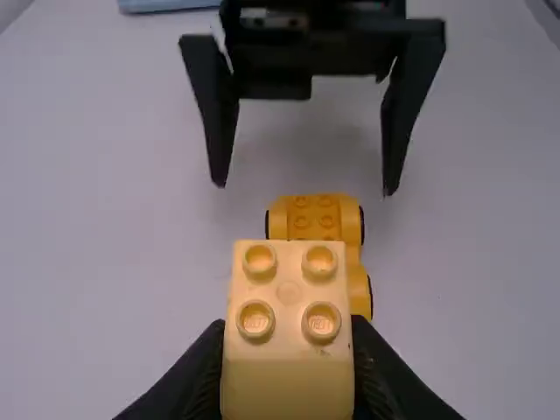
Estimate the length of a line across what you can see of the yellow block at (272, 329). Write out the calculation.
True size ≈ 3.2 cm
Edges: (225, 329), (351, 329)
Size in pixels = 351 - 225 = 126 px
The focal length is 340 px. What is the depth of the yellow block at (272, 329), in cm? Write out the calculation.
Depth = focal length × true size / size in pixels = 340 × 3.2 / 126 = 8.6 cm
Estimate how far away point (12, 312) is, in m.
0.222
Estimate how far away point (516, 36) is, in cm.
34.9
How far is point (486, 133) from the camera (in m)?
0.275
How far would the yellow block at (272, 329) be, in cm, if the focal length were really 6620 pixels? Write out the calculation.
Depth = focal length × true size / size in pixels = 6620 × 3.2 / 126 = 168.1 cm
